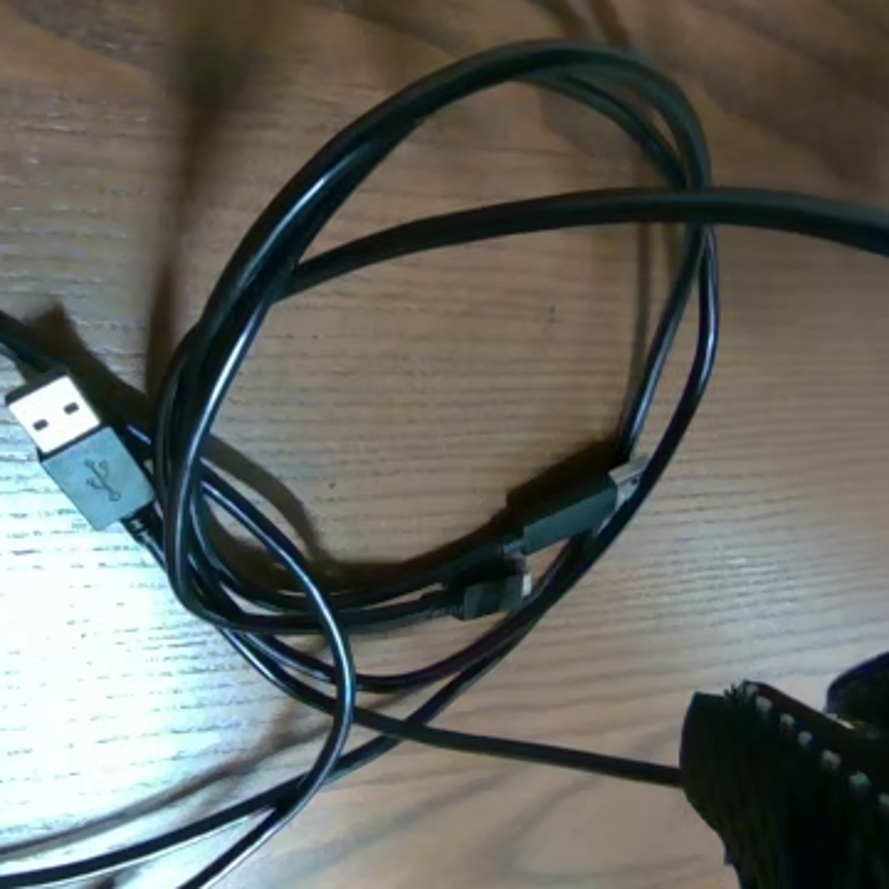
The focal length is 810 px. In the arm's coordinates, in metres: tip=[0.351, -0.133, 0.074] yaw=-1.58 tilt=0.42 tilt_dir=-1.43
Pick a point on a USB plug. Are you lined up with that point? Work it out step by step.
USB plug: pixel (85, 458)
Where the gripper would land: (187, 508)
Error right in the picture ≈ -0.016 m
Error up in the picture ≈ 0.009 m
Picture right, in the arm's axes = (cos(yaw), sin(yaw)) = (cos(-1.58), sin(-1.58)) = (-0.009, -1.000)
Picture up, in the arm's axes = (-sin(yaw), cos(yaw)) = (1.000, -0.009)
Move = error right * picture right + error up * picture up = -0.016 * (-0.009, -1.000) + 0.009 * (1.000, -0.009) = (0.009, 0.016) m
Target = tip + move = (0.351, -0.133) + (0.009, 0.016) = (0.360, -0.117) m
Length of the move = sqrt(0.009^2 + 0.016^2) = 0.018 m
Lined up (within 0.02 m)? 0.018 < 0.02, so yes
